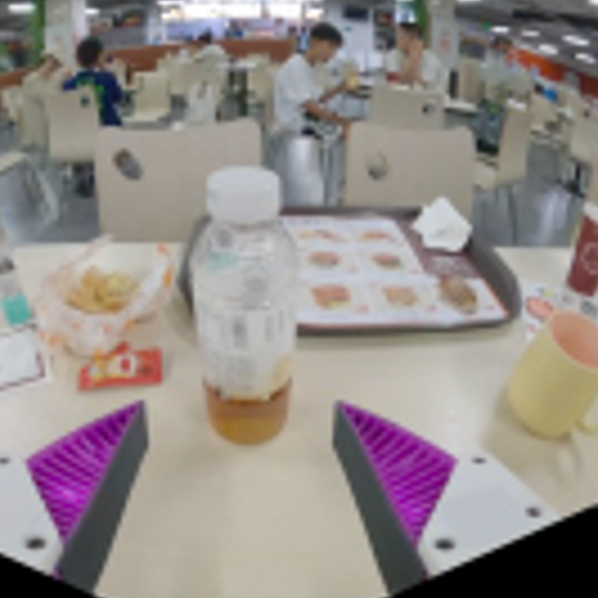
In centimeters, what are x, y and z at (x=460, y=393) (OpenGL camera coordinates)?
(15.9, -9.3, -35.2)

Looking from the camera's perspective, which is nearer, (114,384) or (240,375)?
(240,375)

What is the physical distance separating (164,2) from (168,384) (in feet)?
27.001

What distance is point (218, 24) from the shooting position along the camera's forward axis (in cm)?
609.1

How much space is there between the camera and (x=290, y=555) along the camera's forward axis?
22.8cm

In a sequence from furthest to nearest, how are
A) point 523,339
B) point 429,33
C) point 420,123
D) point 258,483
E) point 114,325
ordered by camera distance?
1. point 429,33
2. point 420,123
3. point 523,339
4. point 114,325
5. point 258,483

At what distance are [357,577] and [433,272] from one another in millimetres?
395

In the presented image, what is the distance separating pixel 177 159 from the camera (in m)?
0.715

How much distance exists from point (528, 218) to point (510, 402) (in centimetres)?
315.5

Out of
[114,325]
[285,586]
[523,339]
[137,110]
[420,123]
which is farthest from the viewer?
[137,110]

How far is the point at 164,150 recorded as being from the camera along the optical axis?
70.4 cm

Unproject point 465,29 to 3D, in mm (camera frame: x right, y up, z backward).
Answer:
(3523, 5089, -5808)

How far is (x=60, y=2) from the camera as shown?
4426 millimetres

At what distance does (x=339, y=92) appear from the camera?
219.8 cm

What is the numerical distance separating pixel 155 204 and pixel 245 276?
0.613 metres

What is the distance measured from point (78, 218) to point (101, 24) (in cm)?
582.9

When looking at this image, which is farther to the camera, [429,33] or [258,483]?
[429,33]

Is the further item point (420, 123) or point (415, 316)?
point (420, 123)

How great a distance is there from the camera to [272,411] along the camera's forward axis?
284mm

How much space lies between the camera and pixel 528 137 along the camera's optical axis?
1.777 metres

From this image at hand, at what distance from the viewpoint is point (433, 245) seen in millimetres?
561

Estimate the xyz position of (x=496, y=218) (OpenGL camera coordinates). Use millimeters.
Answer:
(1595, 596, -2793)

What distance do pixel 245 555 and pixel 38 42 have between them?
798.4 cm
